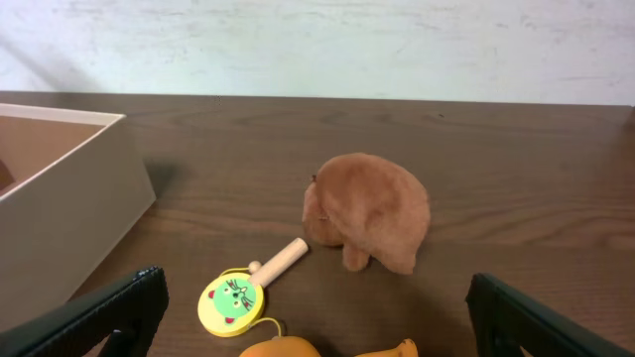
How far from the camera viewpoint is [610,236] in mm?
310

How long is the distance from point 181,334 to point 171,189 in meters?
0.182

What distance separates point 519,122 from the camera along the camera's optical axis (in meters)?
0.511

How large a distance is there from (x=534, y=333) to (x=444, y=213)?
283 millimetres

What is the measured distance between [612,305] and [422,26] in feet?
1.453

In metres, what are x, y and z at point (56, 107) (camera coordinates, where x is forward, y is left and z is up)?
(0.555, 0.450, 0.121)

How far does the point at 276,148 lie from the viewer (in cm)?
44.5

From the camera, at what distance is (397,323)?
0.239 metres

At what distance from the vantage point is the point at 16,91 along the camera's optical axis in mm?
608

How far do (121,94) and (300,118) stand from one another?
355 millimetres

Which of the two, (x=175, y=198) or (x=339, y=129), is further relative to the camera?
(x=339, y=129)

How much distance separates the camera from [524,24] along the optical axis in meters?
0.513

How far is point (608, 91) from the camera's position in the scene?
0.569m

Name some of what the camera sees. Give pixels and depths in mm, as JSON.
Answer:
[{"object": "square white cardboard box", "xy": [68, 207], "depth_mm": 245}]

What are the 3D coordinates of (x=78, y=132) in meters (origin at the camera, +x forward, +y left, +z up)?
(0.313, 0.231, 0.044)

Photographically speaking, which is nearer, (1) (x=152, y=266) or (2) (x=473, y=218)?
(1) (x=152, y=266)

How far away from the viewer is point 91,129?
12.07 inches
